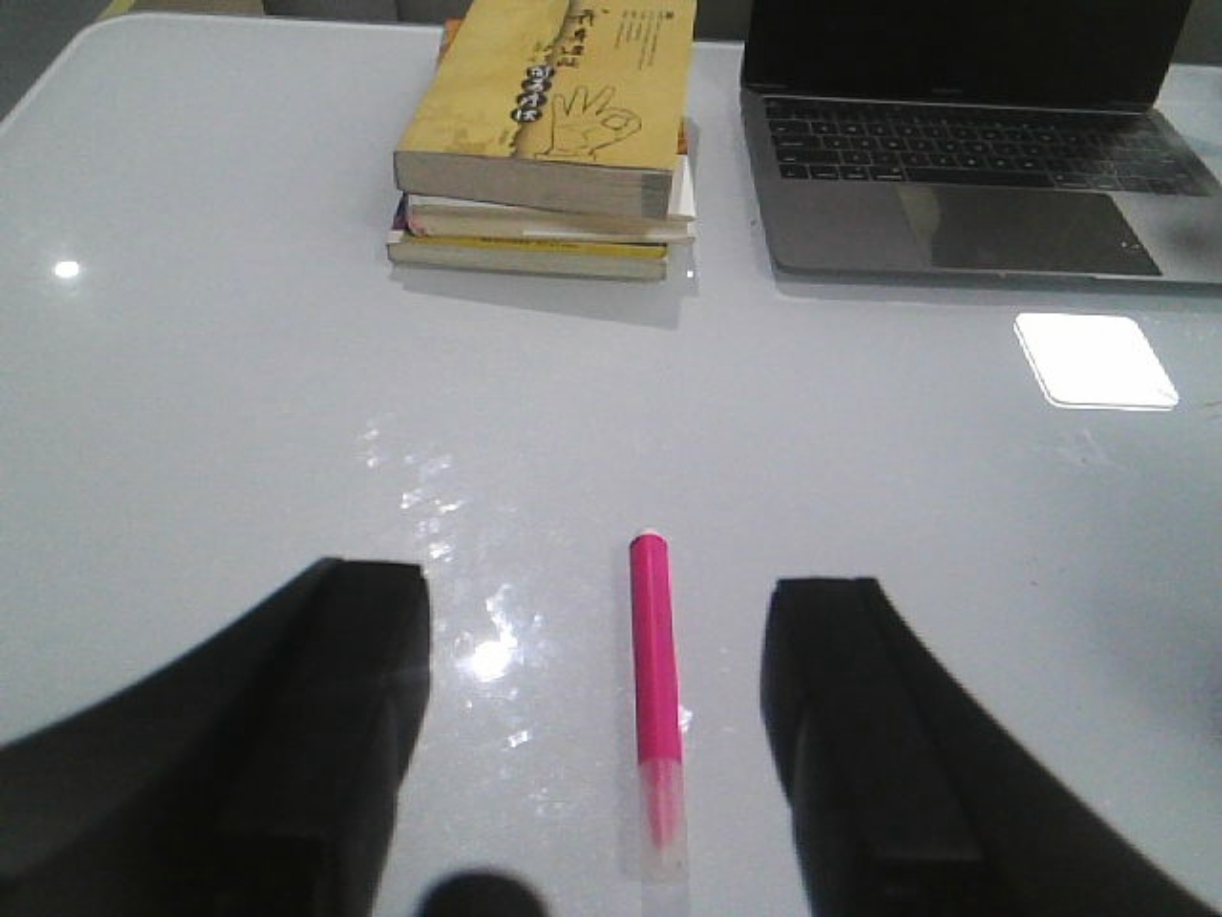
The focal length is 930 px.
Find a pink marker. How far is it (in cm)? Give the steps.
Pixel: (659, 744)
Endpoints: (647, 530), (666, 879)
Apparent size = √((666 − 647)² + (879 − 530)²) = 350 px
Physical size ≈ 12.6 cm
Depth = focal length × physical size / apparent size = 930 × 12.6 / 350 = 33.5 cm
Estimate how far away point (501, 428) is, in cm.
43.7
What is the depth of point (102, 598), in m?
0.362
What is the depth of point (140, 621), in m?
0.356
